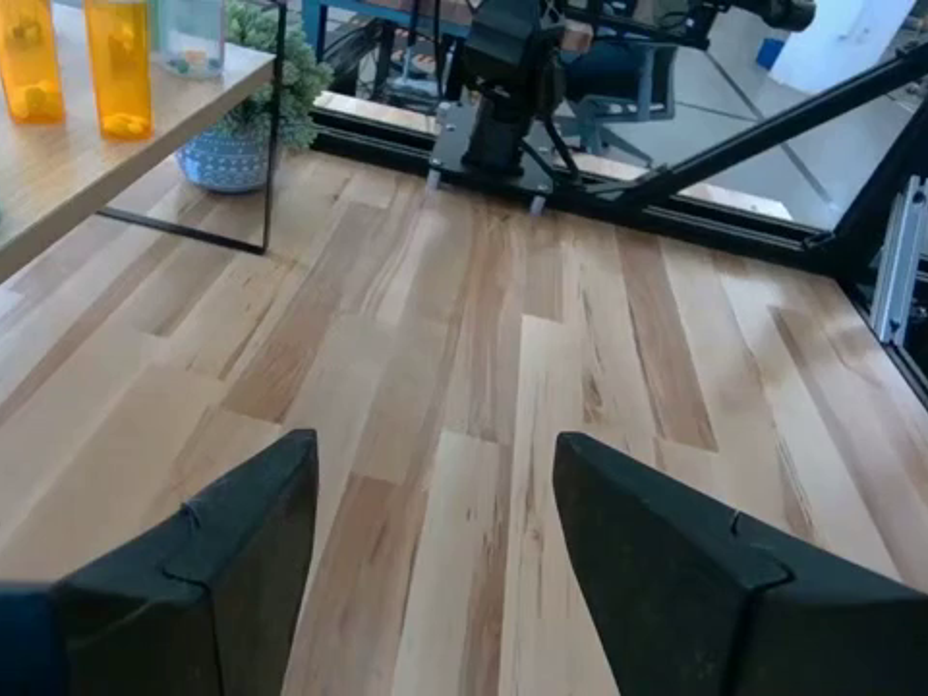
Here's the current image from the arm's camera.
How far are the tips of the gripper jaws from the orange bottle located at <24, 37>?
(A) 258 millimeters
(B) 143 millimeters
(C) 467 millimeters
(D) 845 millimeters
A
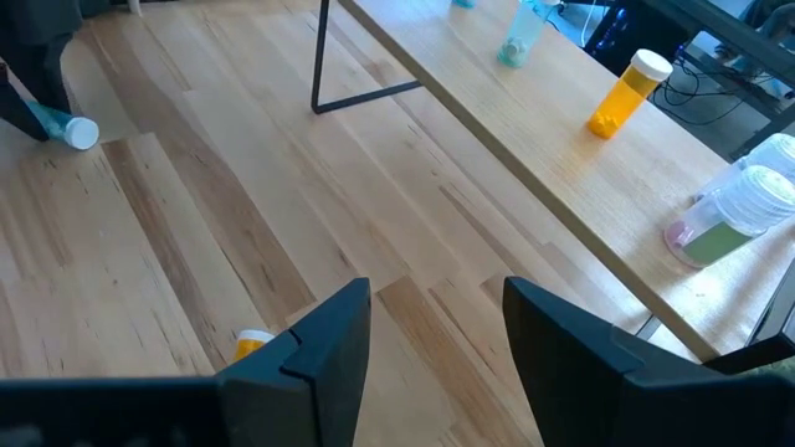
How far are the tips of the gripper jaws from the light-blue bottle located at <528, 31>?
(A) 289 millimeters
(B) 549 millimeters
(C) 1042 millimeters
A
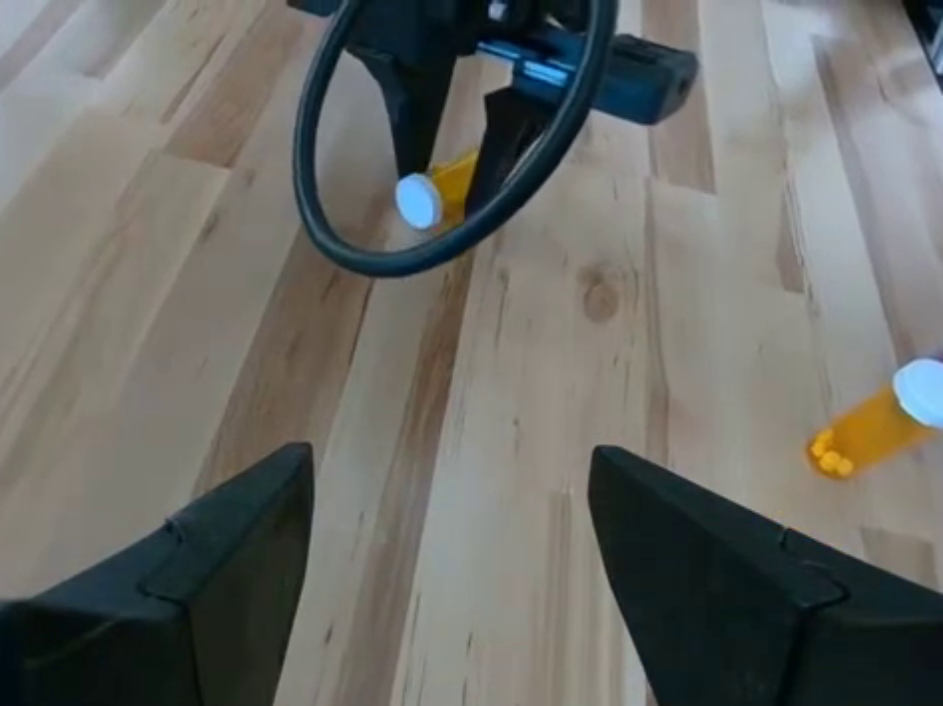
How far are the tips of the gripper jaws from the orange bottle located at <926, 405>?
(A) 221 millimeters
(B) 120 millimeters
A
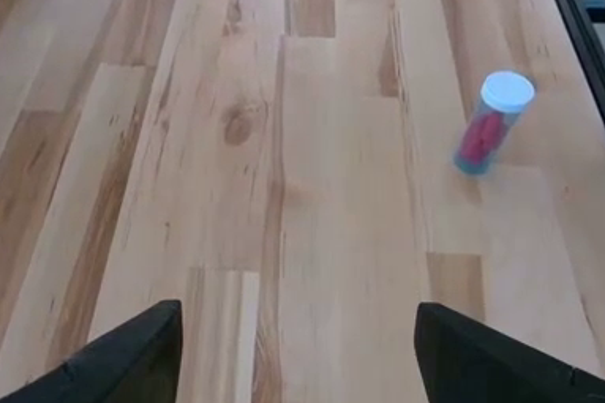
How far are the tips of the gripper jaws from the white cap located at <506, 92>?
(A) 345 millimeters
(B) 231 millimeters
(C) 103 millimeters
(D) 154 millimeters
B
